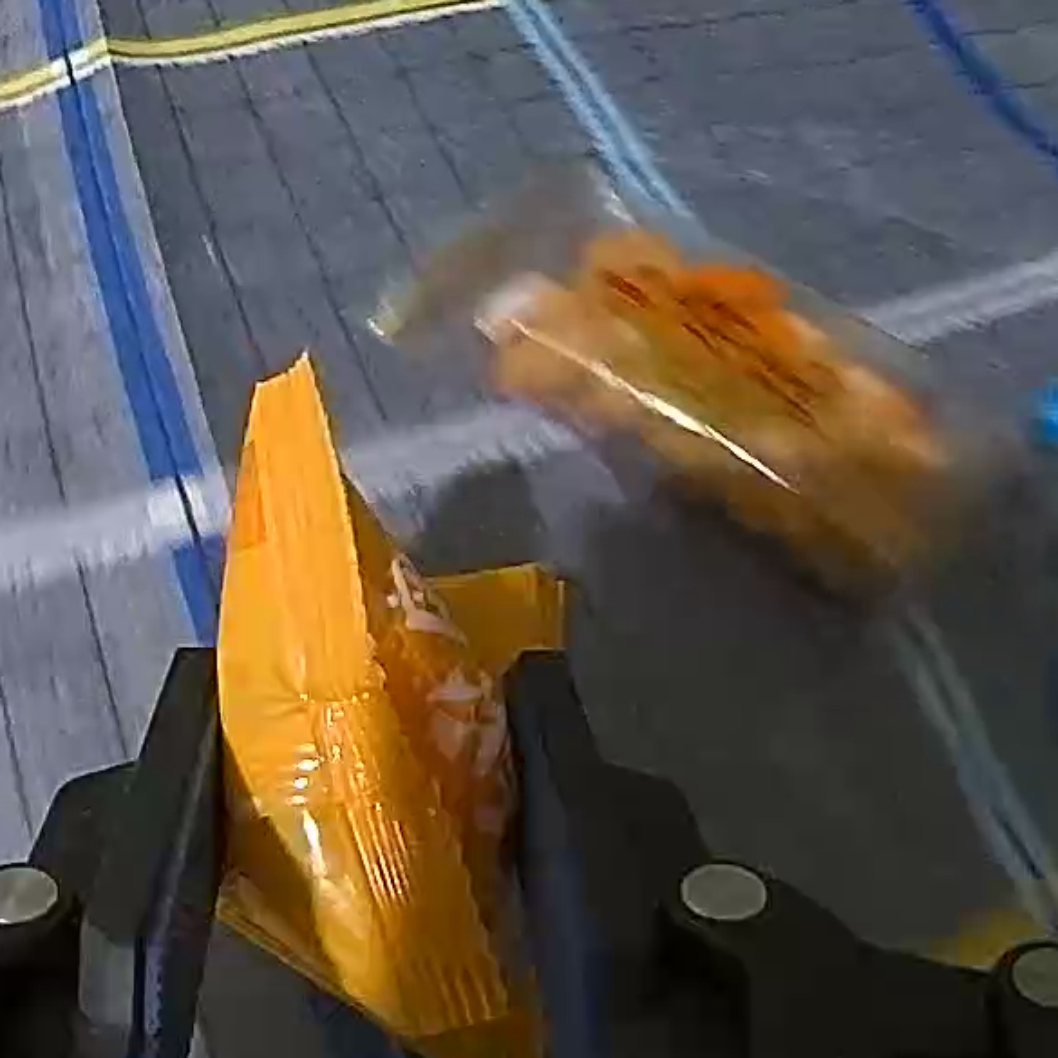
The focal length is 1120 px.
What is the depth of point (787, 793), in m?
0.149
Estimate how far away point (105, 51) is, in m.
0.232
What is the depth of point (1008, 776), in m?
0.148
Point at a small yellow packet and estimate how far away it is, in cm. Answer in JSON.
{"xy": [364, 735], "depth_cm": 9.8}
